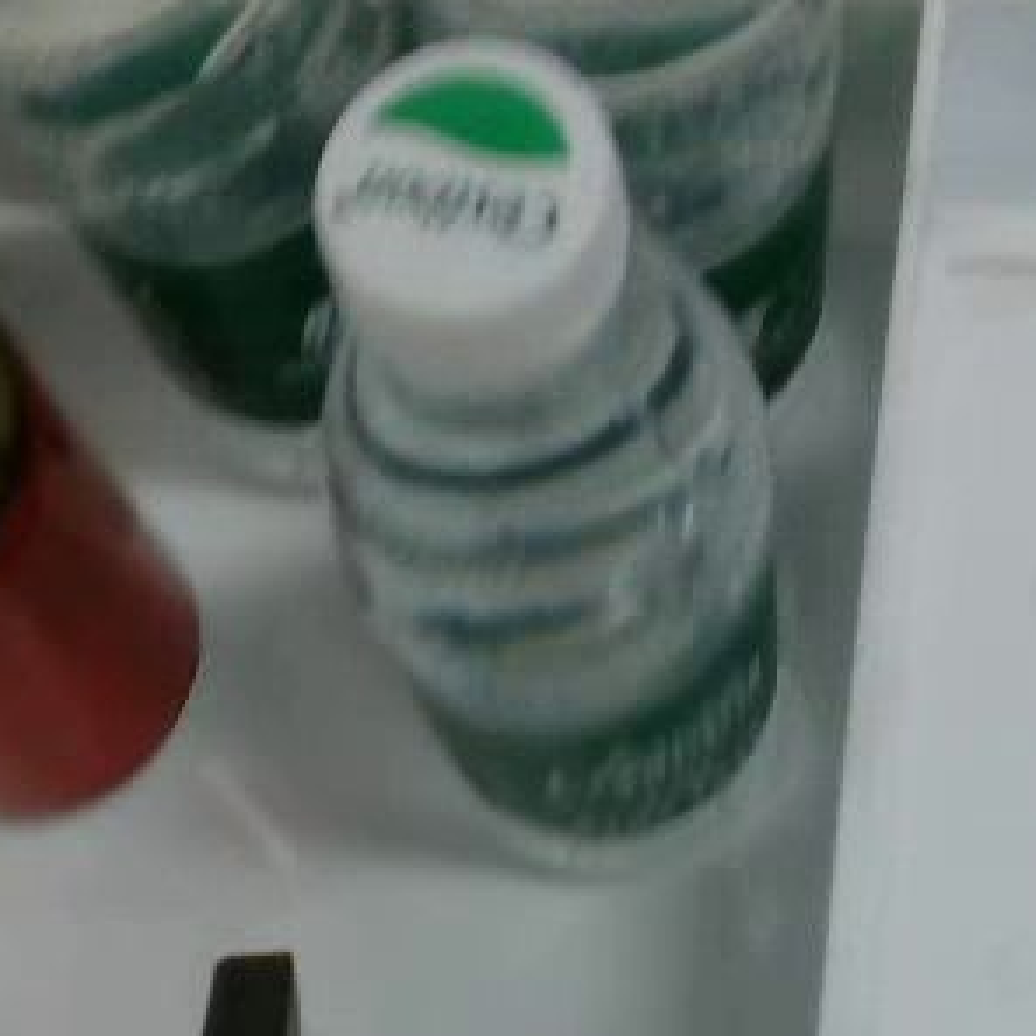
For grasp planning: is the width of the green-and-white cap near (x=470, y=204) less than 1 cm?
No.

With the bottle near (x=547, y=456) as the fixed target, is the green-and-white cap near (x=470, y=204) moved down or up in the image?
down

